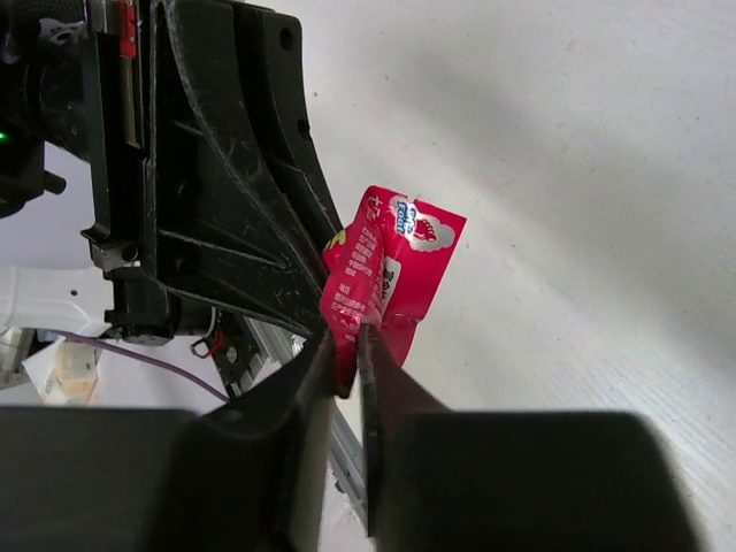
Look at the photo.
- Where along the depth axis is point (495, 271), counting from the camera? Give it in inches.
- 12.9 inches
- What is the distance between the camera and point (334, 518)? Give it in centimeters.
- 42.0 centimeters
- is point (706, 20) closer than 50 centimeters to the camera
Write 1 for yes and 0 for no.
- 1
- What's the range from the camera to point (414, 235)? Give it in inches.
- 6.0 inches
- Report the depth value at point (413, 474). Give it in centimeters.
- 3.3 centimeters
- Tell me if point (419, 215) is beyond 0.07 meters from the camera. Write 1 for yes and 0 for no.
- 1
